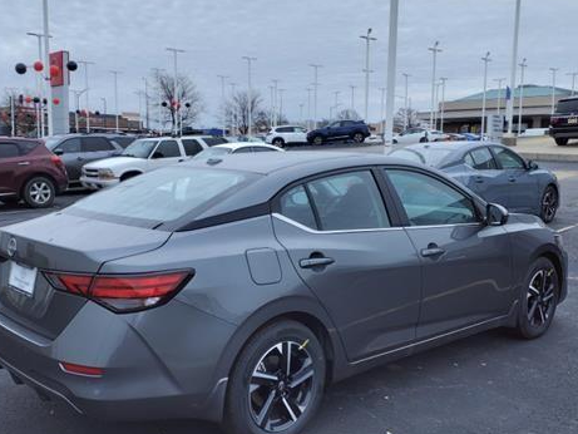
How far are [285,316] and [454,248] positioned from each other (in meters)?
1.53

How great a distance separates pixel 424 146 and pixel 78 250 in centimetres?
895

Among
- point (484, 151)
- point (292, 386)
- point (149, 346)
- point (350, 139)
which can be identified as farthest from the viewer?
point (350, 139)

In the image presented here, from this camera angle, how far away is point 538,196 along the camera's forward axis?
11.4 m

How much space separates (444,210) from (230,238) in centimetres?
187

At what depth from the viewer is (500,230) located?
4875mm

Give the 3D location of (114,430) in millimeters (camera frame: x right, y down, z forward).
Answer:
(-998, 1225, 3676)

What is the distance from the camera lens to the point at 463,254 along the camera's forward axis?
4.46 meters

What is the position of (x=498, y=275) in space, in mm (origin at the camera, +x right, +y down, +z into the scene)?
(1519, 424, 4771)

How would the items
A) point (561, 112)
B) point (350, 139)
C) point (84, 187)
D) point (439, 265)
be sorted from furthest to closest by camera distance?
point (350, 139)
point (561, 112)
point (84, 187)
point (439, 265)

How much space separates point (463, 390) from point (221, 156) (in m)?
2.28

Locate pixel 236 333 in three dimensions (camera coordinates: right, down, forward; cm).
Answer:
(-26, 57, 315)

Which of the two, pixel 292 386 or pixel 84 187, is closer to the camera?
pixel 292 386

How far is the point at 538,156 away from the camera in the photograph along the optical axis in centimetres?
2746

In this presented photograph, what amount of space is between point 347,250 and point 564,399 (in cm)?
174

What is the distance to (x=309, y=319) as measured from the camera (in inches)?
140

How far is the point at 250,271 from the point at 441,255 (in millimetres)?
1588

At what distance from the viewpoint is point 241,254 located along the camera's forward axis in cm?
327

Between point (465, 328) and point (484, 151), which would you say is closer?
point (465, 328)

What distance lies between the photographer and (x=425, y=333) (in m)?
4.23

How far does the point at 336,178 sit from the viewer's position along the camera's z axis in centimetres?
399

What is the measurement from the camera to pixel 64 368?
9.85 ft

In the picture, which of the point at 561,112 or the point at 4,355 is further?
the point at 561,112
